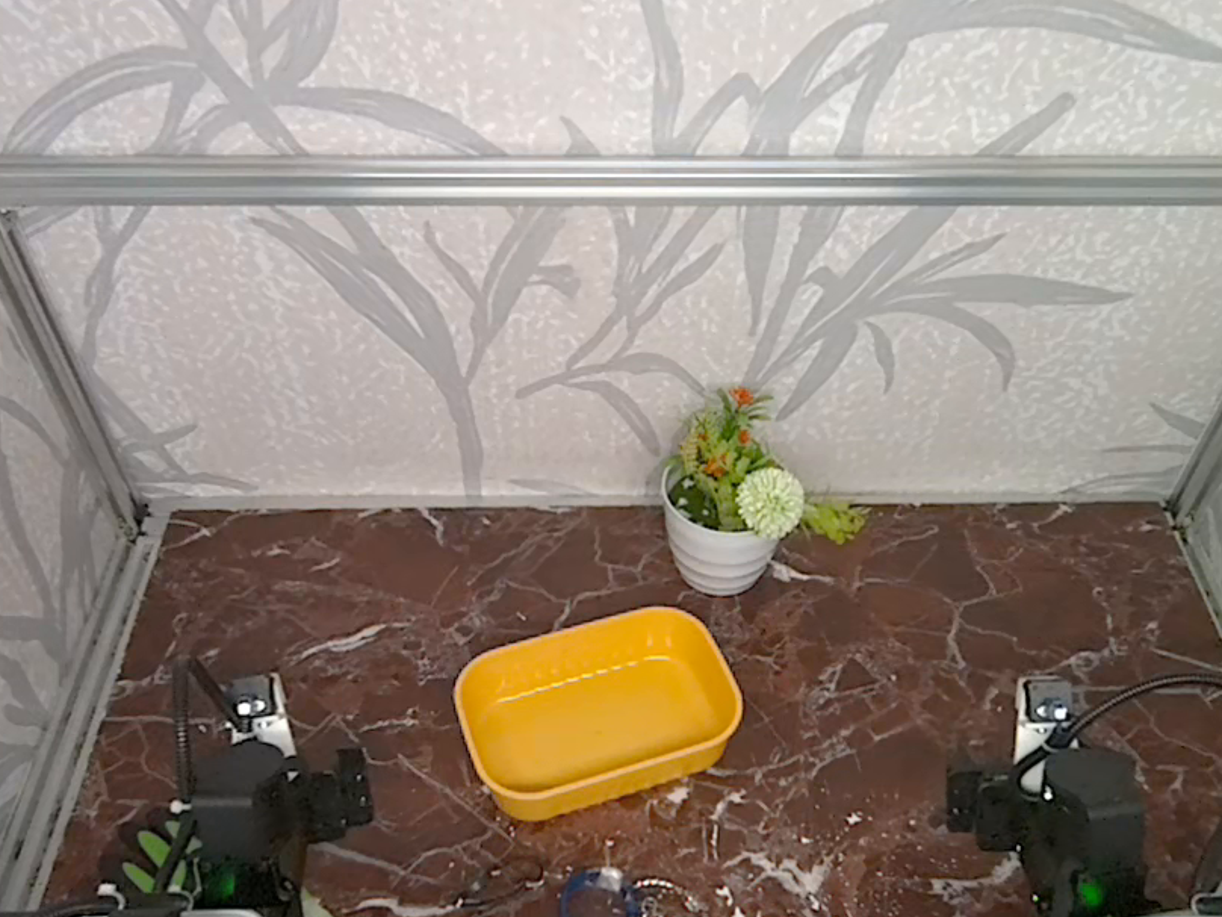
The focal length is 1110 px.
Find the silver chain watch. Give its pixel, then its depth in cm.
(675, 907), 92.8 cm
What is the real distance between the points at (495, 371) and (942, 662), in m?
0.535
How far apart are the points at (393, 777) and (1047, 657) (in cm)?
64.8
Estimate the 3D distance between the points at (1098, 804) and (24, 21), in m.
0.985
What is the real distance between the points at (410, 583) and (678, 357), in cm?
36.2
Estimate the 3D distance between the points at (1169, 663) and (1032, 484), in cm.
26.9
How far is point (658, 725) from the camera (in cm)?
104.1
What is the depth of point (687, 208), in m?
1.008
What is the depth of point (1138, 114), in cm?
94.4
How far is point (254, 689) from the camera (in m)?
0.826
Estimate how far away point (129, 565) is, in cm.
123.0
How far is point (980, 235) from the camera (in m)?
1.032
